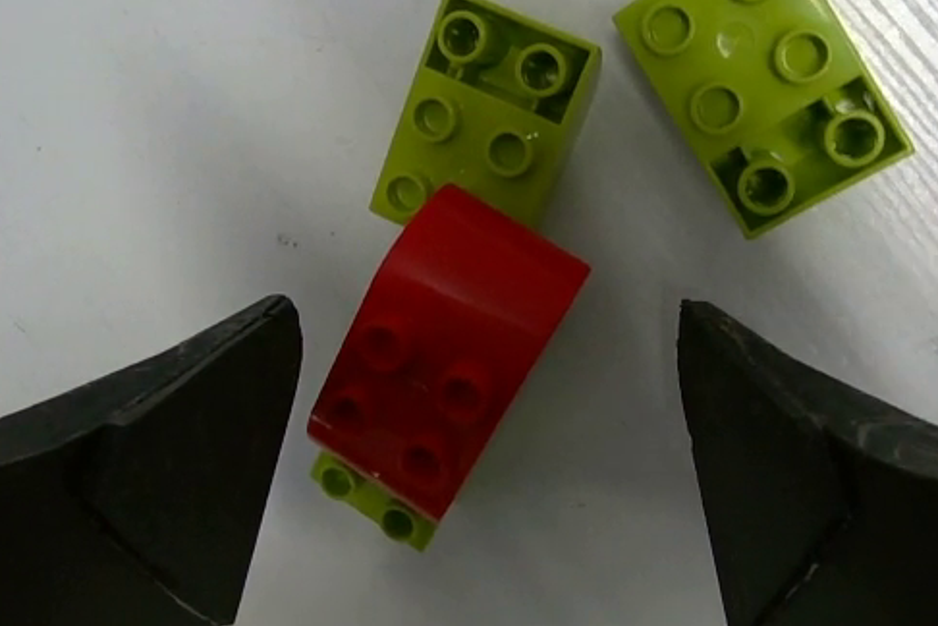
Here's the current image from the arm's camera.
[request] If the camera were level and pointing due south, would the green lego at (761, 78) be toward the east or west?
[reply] West
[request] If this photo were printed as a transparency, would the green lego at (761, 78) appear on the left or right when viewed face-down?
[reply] Left
